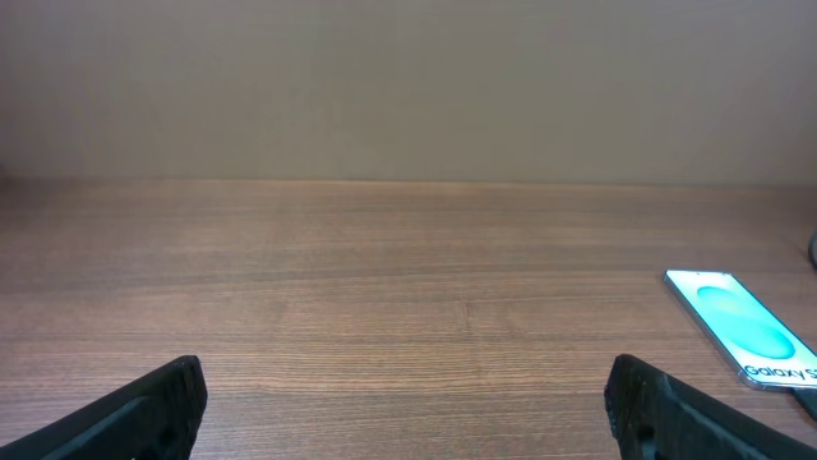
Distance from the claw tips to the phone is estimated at 37.8 centimetres.
